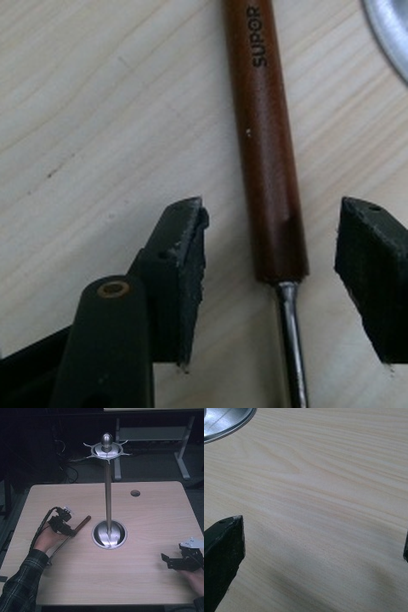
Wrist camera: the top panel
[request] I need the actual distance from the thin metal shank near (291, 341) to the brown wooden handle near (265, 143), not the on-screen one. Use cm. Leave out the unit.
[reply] 6.3
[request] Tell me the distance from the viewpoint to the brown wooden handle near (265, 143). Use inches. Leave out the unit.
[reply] 4.7
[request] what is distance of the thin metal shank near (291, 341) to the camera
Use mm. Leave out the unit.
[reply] 113
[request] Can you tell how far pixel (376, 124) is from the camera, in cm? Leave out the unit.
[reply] 12.9
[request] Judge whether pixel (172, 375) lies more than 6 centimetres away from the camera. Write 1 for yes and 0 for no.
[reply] 1
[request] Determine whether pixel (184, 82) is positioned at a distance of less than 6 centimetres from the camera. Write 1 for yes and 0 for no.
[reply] 0
